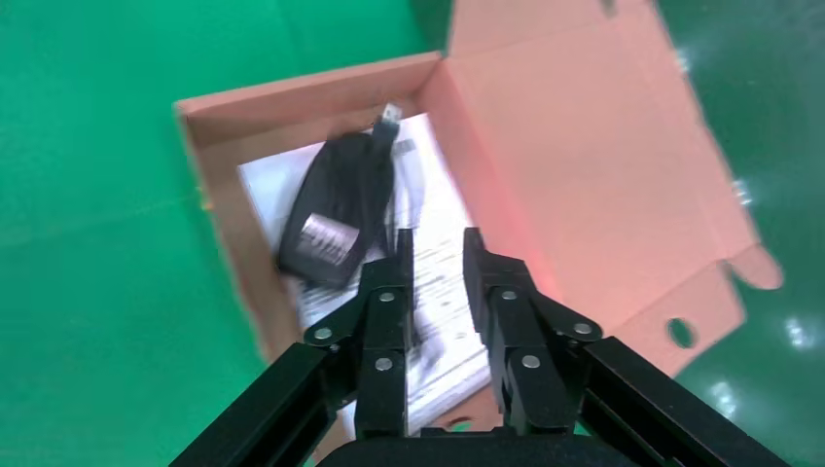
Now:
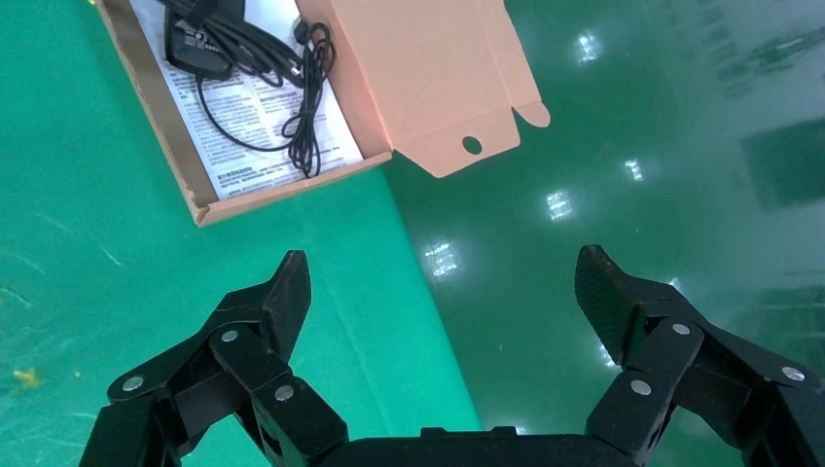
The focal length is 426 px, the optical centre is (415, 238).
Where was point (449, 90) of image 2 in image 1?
[647, 257]
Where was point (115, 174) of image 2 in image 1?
hidden
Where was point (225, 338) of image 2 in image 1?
on the gripper
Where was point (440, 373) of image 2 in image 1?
out of view
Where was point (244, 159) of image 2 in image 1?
hidden
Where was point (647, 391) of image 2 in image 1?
on the gripper
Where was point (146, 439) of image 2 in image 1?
on the gripper
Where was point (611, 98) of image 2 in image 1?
out of view
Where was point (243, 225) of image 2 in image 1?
out of view
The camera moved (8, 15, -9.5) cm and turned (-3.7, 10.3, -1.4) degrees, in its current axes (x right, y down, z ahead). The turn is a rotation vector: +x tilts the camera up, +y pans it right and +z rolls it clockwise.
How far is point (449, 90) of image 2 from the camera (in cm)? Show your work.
Same point in image 1: (647, 257)
Lens distortion: small
Without the rotation = (647, 257) rotated by (3.7, -10.3, 1.4) degrees = (555, 233)
Parallax in y = 233 − 90 = 143 px
Pixels from centre = 233 − 238 = -5 px
Depth = (focal length × move down − pixels from centre × move ahead) / parallax = (426 × 15 − (-5) × (-9.5)) / 143 = (6390 − 47.5) / 143 = 6342.5 / 143 = 44.4 cm
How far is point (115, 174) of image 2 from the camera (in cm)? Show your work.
Same point in image 1: hidden, so can't triangulate
Estimated depth ≈ 32.9 cm
